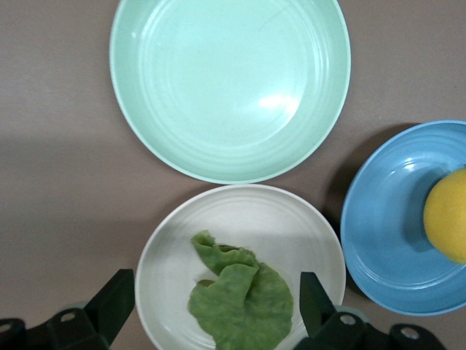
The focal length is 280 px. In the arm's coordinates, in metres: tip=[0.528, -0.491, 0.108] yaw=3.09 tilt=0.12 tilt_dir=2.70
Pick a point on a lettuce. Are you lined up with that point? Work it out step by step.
Lettuce: pixel (244, 302)
Going straight down, the gripper lands at: (212, 227)
Error right in the picture ≈ 0.029 m
Error up in the picture ≈ -0.073 m
Picture right, in the arm's axes = (cos(yaw), sin(yaw)) = (cos(3.09), sin(3.09)) = (-0.999, 0.052)
Picture up, in the arm's axes = (-sin(yaw), cos(yaw)) = (-0.052, -0.999)
Move = error right × picture right + error up × picture up = 0.029 × (-0.999, 0.052) + (-0.073) × (-0.052, -0.999) = (-0.025, 0.074) m
Target = tip + move = (0.528, -0.491) + (-0.025, 0.074) = (0.503, -0.417) m
Length of the move = √((-0.025)² + 0.074²) = 0.078 m
Lined up (within 0.02 m)? 0.078 ≥ 0.02, so no
